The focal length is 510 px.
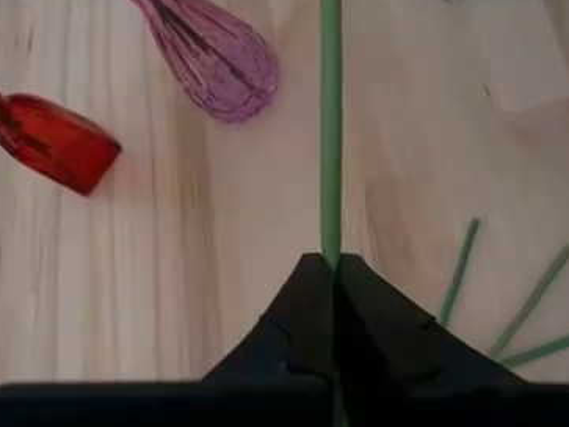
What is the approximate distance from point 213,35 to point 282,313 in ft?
0.902

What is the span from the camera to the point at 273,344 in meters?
0.068

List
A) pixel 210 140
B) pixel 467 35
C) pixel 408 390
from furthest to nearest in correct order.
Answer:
1. pixel 210 140
2. pixel 467 35
3. pixel 408 390

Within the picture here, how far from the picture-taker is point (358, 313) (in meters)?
0.080

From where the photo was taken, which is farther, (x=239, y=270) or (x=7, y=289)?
(x=7, y=289)

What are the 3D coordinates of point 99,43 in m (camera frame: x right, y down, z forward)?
(-0.170, -0.156, 0.462)

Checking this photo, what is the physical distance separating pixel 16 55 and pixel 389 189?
41.1 centimetres

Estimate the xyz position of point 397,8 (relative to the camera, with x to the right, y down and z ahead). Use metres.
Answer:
(0.079, -0.144, 0.349)

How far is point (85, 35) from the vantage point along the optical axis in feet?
1.550

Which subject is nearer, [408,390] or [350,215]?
[408,390]

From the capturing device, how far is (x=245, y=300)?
337 mm

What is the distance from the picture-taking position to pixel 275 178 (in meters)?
0.352

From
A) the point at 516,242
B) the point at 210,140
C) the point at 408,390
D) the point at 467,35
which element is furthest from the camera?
the point at 210,140

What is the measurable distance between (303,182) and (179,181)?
0.331ft

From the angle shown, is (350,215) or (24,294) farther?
(24,294)

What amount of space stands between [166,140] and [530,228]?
267 mm

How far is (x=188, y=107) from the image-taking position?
0.400m

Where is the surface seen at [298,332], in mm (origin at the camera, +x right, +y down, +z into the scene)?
(2, 16, 71)

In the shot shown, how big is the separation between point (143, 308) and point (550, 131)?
0.291 metres

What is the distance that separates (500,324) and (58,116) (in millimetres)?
327

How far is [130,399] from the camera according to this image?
0.035 meters

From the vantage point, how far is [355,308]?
0.082 m

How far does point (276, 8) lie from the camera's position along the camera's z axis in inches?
15.43
